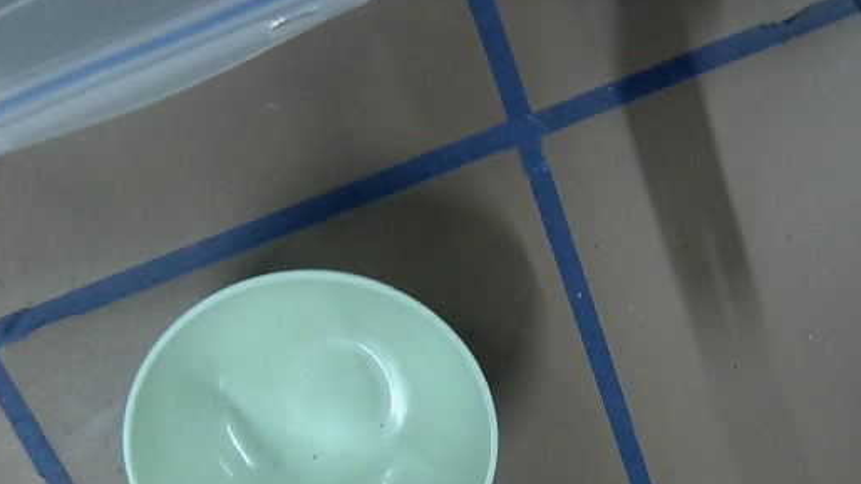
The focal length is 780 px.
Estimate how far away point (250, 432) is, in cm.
33.2
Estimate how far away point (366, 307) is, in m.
0.30
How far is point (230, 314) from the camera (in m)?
0.29
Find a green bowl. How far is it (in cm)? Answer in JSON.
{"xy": [310, 437], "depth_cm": 33.8}
